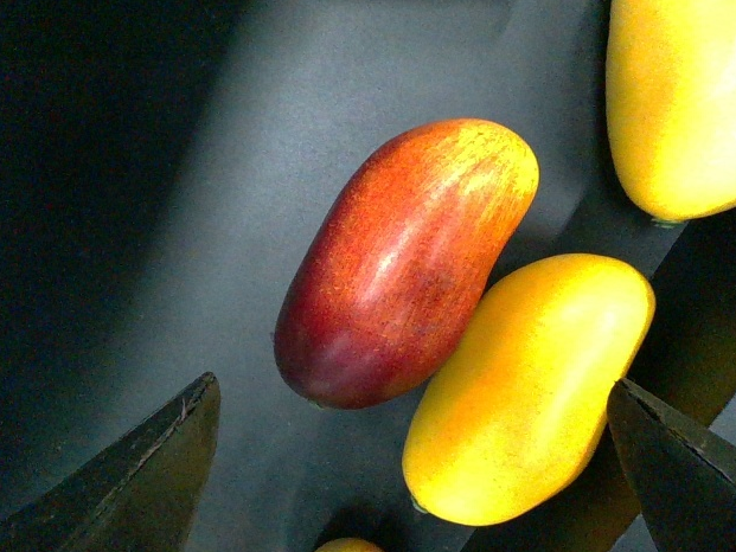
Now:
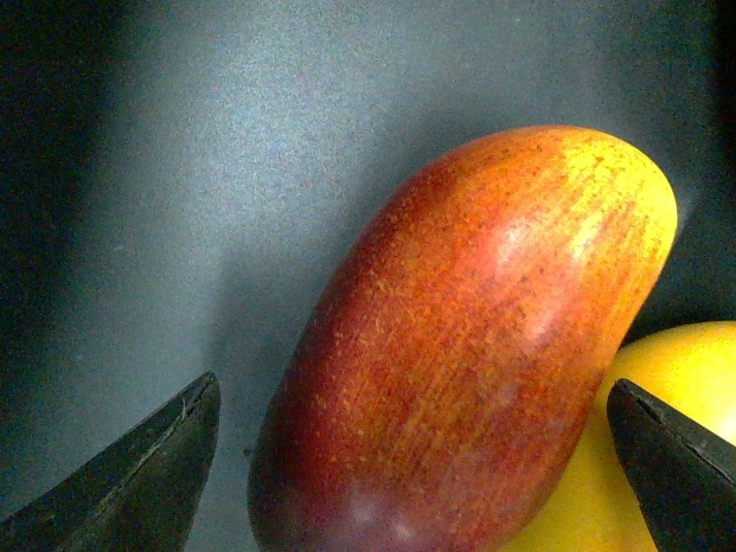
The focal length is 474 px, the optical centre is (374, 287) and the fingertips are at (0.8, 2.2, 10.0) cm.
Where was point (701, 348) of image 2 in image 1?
[557, 265]
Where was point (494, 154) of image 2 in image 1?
[424, 130]
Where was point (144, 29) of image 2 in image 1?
[246, 41]
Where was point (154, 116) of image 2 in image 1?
[243, 101]
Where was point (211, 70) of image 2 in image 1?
[281, 76]
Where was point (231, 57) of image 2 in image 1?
[294, 69]
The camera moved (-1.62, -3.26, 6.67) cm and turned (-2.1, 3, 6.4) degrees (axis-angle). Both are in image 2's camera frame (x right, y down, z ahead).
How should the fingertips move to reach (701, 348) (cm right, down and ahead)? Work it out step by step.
In image 1: (557, 265)
Lens distortion: small
With the camera's turn undone = (557, 265) rotated by (2.1, -3, -6.4) degrees = (525, 230)
Shift in x = 525 - 701 = -176 px
Pixels from centre = 525 - 374 = 151 px
Depth = (focal length * move right - pixels from centre * move ahead) / shift = (474 * (-1.62) - 151 * 6.67) / (-176) = (-767.88 - 1007.17) / (-176) = -1775.05 / (-176) = 10.1 cm
Right of the camera = (x - centre x) * depth / focal length = (701 - 374) * 10.1 / 474 = 7.0 cm
Down from the camera = (y - centre y) * depth / focal length = (348 - 287) * 10.1 / 474 = 1.3 cm
Offset = (right, down, depth) - fingertips = (7.0, 1.3, 10.1) - (0.8, 2.2, 10.0) = (6.2, -0.9, 0.1) cm
Between the fingers? no
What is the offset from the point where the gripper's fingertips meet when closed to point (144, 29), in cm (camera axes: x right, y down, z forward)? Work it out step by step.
In image 1: (246, 41)
Lens distortion: small
With the camera's turn undone = (246, 41) rotated by (2.1, -3, -6.4) degrees = (187, 32)
Shift in x = 187 - 144 = 43 px
Pixels from centre = 187 - 374 = -187 px
Depth = (focal length * move right - pixels from centre * move ahead) / shift = (474 * (-1.62) - (-187) * 6.67) / 43 = (-767.88 - (-1247.29)) / 43 = 479.41 / 43 = 11.1 cm
Right of the camera = (x - centre x) * depth / focal length = (144 - 374) * 11.1 / 474 = -5.4 cm
Down from the camera = (y - centre y) * depth / focal length = (29 - 287) * 11.1 / 474 = -6.0 cm
Offset = (right, down, depth) - fingertips = (-5.4, -6.0, 11.1) - (0.8, 2.2, 10.0) = (-6.2, -8.2, 1.1) cm
Between the fingers? no
